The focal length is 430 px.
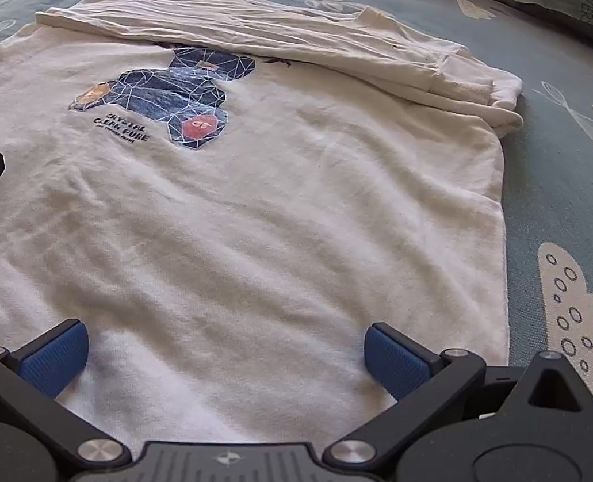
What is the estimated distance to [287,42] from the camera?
328 mm

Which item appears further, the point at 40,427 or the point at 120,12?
the point at 120,12

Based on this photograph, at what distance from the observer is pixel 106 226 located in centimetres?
17.3

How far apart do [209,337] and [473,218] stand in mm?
143

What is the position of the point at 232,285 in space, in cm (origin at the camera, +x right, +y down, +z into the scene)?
(-2.5, 1.7, 16.5)

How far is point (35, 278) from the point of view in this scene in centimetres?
15.0

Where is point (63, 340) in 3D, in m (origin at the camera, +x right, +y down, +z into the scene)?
(-0.066, 0.029, 0.108)

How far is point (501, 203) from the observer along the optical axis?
0.231 metres

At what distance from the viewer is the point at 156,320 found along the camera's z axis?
15.0 centimetres

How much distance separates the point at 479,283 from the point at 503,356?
0.037 metres

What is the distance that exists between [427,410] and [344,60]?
0.267 m

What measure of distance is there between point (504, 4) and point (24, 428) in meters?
0.979

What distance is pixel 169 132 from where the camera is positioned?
0.226 meters

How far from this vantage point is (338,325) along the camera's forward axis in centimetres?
15.9

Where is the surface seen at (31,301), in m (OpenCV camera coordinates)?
(-0.102, 0.025, 0.143)

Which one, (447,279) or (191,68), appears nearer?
(447,279)

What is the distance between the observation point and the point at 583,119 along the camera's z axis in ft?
1.177

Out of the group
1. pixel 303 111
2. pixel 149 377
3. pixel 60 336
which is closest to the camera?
pixel 60 336

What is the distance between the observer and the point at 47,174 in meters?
0.186

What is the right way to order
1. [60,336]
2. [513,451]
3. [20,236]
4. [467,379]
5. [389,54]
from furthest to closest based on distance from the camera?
[389,54] → [20,236] → [60,336] → [467,379] → [513,451]

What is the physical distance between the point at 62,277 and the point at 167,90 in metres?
0.153

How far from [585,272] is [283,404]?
0.611ft

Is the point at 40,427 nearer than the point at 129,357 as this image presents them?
Yes
